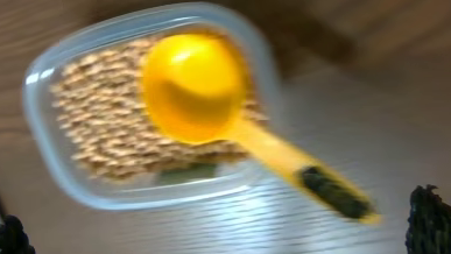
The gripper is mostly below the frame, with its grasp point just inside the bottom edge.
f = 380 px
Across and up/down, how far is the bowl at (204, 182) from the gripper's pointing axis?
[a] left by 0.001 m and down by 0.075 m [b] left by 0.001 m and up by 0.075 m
a
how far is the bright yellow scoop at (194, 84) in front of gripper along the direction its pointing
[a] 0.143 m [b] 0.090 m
a
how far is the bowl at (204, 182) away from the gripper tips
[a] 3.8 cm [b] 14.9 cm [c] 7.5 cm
b
